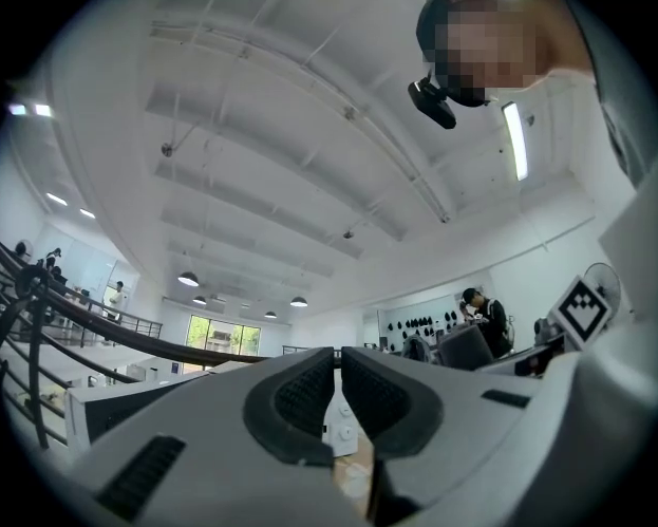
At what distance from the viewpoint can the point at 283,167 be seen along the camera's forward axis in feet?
7.392

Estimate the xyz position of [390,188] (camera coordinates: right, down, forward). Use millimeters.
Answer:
(1122, -1395, 2669)

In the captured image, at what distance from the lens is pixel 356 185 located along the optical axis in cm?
271.9

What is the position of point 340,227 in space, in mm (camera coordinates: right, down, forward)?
(285, -893, 3876)

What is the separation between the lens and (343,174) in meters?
2.544

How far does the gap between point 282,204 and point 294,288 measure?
377.0 centimetres

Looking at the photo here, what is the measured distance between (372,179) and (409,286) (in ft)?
8.154

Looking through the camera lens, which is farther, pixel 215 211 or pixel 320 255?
pixel 320 255

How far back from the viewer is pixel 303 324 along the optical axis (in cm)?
644.2

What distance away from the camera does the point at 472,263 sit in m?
2.440

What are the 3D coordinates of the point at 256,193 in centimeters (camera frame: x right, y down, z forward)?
(-151.5, -144.7, 300.7)

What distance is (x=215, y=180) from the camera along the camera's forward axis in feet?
8.606

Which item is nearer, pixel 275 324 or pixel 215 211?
pixel 215 211

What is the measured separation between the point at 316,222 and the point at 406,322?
4.430 m

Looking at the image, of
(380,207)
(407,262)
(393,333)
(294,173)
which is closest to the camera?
(294,173)

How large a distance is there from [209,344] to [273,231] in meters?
5.376

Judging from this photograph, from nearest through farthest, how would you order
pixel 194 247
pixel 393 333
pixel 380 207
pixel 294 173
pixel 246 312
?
pixel 294 173
pixel 380 207
pixel 194 247
pixel 393 333
pixel 246 312

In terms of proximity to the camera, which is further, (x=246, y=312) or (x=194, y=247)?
(x=246, y=312)

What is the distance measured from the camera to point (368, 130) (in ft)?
5.559

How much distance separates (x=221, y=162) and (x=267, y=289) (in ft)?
16.178

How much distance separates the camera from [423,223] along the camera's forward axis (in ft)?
11.116

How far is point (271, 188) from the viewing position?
289.8 cm

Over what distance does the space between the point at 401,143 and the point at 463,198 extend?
6.349ft
